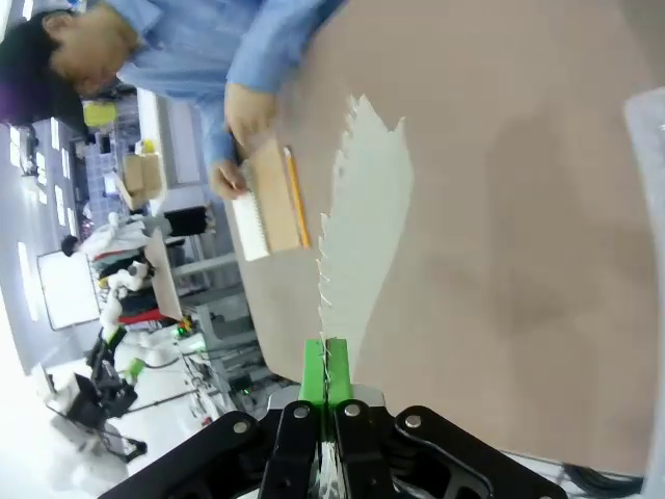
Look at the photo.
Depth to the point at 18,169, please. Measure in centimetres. Depth: 371.1 centimetres.
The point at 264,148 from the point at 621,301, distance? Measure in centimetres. The distance is about 63.6 centimetres.
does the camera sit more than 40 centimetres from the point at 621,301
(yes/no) No
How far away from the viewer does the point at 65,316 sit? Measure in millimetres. About 4105 millimetres from the camera.
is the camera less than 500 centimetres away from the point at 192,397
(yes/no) Yes
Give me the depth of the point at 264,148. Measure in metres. Maybe 0.699 metres.
